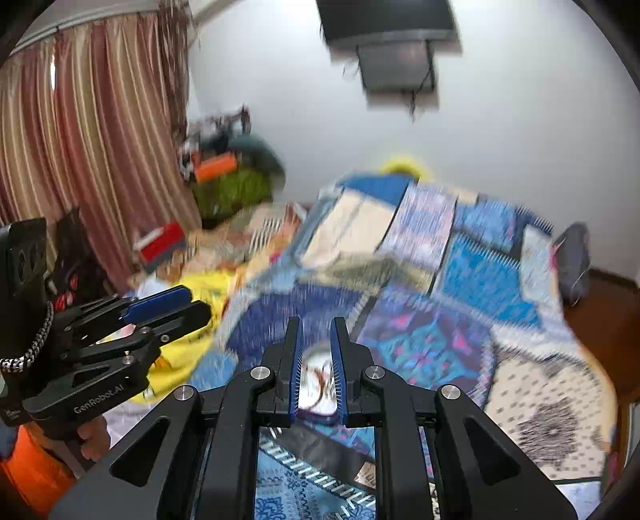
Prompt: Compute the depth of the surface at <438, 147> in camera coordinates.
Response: 1118 millimetres.

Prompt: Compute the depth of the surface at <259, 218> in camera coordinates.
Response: 1157 millimetres.

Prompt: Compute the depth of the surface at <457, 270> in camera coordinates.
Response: 504 millimetres.

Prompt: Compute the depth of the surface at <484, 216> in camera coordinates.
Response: 571 millimetres.

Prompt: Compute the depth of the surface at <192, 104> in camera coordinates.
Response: 1682 millimetres.

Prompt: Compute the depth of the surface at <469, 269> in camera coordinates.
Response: 505 millimetres.

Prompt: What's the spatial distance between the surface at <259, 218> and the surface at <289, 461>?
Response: 1076 millimetres.

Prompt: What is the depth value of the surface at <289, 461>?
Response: 199 millimetres.

